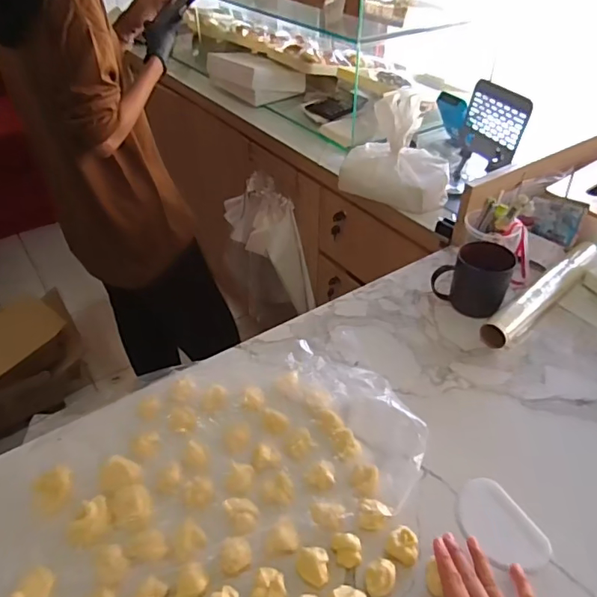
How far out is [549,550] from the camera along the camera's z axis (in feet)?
1.66

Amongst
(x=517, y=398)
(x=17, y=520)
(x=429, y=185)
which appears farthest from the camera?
(x=429, y=185)

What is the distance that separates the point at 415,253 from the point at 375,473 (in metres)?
0.57

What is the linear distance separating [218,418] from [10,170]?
1.75 meters

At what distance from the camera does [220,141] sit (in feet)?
5.26

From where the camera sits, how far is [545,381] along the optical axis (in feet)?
2.25

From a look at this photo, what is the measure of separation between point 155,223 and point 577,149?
86.7 centimetres

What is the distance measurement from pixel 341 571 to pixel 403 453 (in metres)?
0.15

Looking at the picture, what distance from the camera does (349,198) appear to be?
1.13m

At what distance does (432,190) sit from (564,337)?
404 mm

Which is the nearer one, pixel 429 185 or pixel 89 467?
pixel 89 467

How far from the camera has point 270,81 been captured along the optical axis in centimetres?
143.7

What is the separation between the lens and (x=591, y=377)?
2.264 ft

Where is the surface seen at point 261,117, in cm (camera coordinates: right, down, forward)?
(-10.4, -50.7, 140.9)

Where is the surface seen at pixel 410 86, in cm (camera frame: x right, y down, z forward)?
(29.6, -56.1, 133.3)

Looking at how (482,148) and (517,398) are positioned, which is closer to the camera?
(517,398)

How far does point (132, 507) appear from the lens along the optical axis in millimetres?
527

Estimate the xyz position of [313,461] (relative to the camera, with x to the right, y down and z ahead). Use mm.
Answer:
(16, 183, 563)

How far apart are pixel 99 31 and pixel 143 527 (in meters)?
0.77

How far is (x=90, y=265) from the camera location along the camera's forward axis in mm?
1197

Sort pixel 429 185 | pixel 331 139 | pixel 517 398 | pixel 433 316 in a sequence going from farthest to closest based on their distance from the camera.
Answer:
pixel 331 139 > pixel 429 185 > pixel 433 316 > pixel 517 398

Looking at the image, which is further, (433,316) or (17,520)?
(433,316)

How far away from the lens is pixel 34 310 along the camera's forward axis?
153.2 centimetres
